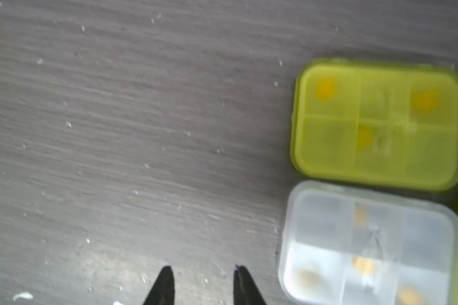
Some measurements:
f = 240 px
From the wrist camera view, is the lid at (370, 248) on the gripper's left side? No
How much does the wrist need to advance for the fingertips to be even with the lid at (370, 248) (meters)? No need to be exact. 0.04 m
